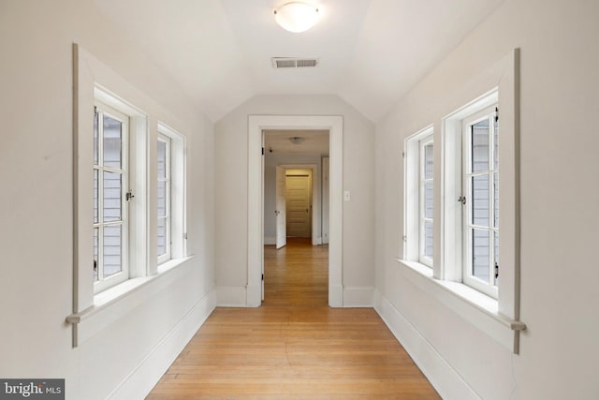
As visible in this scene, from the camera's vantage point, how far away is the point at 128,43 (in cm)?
188

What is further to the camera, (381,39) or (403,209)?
(403,209)

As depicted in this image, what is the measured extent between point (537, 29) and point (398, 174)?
187cm

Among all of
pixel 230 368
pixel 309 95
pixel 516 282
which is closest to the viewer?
pixel 516 282

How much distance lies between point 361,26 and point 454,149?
1.05m

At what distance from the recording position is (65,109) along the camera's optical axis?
4.53ft

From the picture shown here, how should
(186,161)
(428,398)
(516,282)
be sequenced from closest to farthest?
(516,282), (428,398), (186,161)

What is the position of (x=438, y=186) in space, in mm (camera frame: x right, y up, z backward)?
(910, 86, -2252)

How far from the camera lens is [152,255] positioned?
2250mm

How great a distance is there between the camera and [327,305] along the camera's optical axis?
3.93m

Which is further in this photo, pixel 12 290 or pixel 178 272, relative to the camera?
pixel 178 272

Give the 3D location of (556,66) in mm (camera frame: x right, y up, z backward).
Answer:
(907, 469, -1215)

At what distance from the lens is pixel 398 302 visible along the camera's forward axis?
306cm

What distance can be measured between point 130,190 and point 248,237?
1856 mm

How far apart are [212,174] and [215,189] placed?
18cm

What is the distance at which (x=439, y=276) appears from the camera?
2223 mm

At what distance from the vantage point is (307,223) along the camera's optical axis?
1078 centimetres

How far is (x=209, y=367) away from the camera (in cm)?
247

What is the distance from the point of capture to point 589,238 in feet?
3.54

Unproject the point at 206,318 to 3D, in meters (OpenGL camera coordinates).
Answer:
(-0.94, -1.19, -3.47)

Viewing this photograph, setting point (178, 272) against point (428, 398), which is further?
point (178, 272)

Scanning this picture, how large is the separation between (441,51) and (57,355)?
2453mm

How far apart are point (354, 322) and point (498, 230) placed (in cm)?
209
